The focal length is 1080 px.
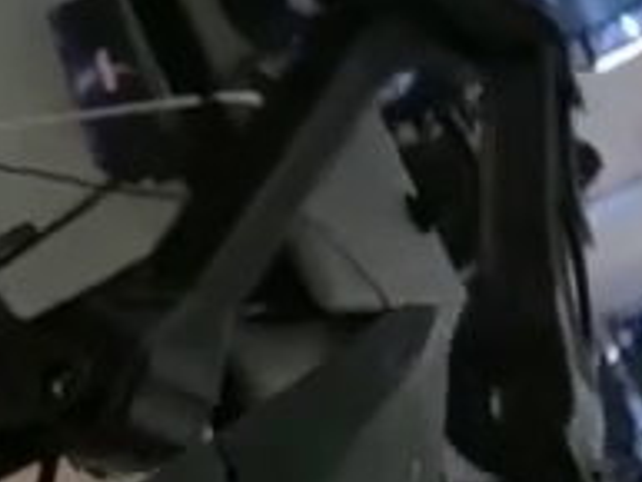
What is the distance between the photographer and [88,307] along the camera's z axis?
20.73 inches

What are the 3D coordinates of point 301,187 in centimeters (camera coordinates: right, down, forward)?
(-0.7, -2.7, 55.1)

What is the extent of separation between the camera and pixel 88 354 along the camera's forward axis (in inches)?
20.27

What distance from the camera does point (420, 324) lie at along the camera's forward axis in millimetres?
103

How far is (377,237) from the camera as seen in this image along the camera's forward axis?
1142 millimetres

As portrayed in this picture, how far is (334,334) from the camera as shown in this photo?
105.0 centimetres

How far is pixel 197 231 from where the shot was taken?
54.3 centimetres

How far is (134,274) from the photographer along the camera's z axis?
544 millimetres

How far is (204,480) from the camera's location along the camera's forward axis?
0.074m

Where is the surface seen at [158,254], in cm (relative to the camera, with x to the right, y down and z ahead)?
(-7.4, 0.5, 54.6)

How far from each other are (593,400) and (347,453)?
379 millimetres

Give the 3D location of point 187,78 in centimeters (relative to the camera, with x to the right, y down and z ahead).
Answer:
(-10.5, -13.6, 92.7)

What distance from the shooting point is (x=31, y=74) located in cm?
302.5
